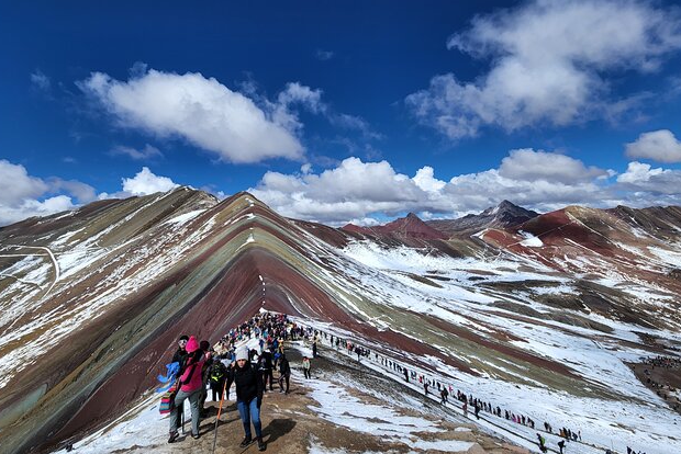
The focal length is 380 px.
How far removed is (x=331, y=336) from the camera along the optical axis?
36.2 m

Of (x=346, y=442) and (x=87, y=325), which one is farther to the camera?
(x=87, y=325)

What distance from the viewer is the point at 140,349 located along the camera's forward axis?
139 ft

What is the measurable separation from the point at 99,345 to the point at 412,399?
42135 millimetres

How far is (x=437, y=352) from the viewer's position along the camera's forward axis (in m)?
53.5

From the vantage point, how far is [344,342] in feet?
116

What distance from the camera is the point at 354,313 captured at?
188ft

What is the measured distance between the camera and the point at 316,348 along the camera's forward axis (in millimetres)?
28031

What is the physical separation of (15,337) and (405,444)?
87911 millimetres

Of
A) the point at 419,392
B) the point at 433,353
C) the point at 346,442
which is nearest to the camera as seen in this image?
the point at 346,442

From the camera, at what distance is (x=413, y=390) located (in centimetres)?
2825

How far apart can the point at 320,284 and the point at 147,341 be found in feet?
86.4

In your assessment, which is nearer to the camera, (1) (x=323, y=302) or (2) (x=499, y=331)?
(1) (x=323, y=302)

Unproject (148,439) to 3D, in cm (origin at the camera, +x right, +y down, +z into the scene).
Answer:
(-567, 631, 1129)

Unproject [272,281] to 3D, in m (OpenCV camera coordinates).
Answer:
(-8.73, 7.14, 49.41)

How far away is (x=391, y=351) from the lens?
142 feet

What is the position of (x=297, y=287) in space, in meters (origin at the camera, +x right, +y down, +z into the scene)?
(-5.88, 8.36, 51.78)

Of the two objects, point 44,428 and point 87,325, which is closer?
point 44,428

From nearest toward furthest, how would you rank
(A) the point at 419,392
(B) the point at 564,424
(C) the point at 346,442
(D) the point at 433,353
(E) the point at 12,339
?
1. (C) the point at 346,442
2. (A) the point at 419,392
3. (B) the point at 564,424
4. (D) the point at 433,353
5. (E) the point at 12,339

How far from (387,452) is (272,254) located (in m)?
52.8

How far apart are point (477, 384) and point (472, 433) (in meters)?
36.0

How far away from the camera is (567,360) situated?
7410cm

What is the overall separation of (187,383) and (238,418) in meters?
2.82
